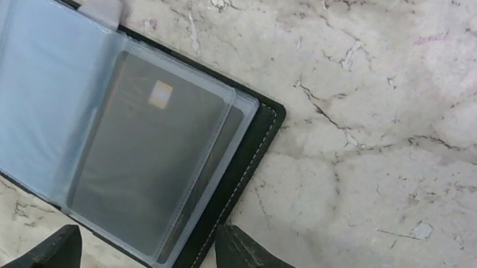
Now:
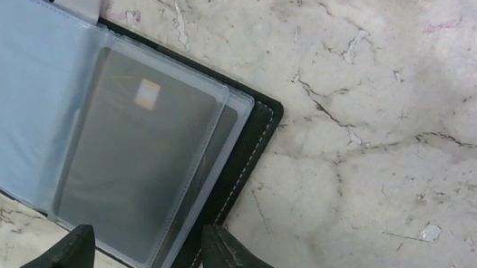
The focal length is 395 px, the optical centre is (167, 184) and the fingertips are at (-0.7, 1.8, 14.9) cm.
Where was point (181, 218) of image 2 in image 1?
[187, 212]
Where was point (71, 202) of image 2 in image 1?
[84, 195]
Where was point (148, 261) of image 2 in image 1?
[154, 253]
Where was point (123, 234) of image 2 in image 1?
[133, 227]
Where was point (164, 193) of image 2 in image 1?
[173, 188]
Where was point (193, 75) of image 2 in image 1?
[203, 78]
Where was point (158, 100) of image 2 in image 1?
[170, 101]
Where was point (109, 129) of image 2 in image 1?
[124, 126]
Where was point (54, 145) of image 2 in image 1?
[72, 141]
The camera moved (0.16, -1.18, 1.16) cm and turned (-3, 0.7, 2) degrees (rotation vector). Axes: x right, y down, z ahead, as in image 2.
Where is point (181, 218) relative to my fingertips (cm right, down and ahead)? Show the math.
In image 1: (187, 212)
Lens distortion: small
Without the rotation = (187, 212) rotated by (3, -0.7, -2) degrees = (183, 191)
Shift in y = 191 − 218 = -27 px
Pixels from centre = 191 − 184 = 7 px
Depth = (focal length × move down − pixels from centre × move ahead) / shift = (395 × (-1.18) − 7 × 1.16) / (-27) = (-466.1 − 8.12) / (-27) = -474.22 / (-27) = 17.6 cm
Right of the camera = (x − centre x) × depth / focal length = (181 − 167) × 17.6 / 395 = 0.6 cm
Down from the camera = (y − centre y) × depth / focal length = (218 − 184) × 17.6 / 395 = 1.5 cm
Offset = (right, down, depth) − fingertips = (0.6, 1.5, 17.6) − (-0.7, 1.8, 14.9) = (1.3, -0.3, 2.7) cm
Would the fingertips close on that exact spot? no
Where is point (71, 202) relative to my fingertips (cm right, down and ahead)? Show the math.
In image 1: (84, 195)
Lens distortion: small
Without the rotation = (84, 195) rotated by (3, -0.7, -2) degrees = (79, 177)
Shift in y = 177 − 202 = -25 px
Pixels from centre = 177 − 184 = -7 px
Depth = (focal length × move down − pixels from centre × move ahead) / shift = (395 × (-1.18) − (-7) × 1.16) / (-25) = (-466.1 − (-8.12)) / (-25) = -457.98 / (-25) = 18.3 cm
Right of the camera = (x − centre x) × depth / focal length = (71 − 167) × 18.3 / 395 = -4.4 cm
Down from the camera = (y − centre y) × depth / focal length = (202 − 184) × 18.3 / 395 = 0.8 cm
Offset = (right, down, depth) − fingertips = (-4.4, 0.8, 18.3) − (-0.7, 1.8, 14.9) = (-3.7, -1.0, 3.4) cm
Would the fingertips close on that exact spot? no
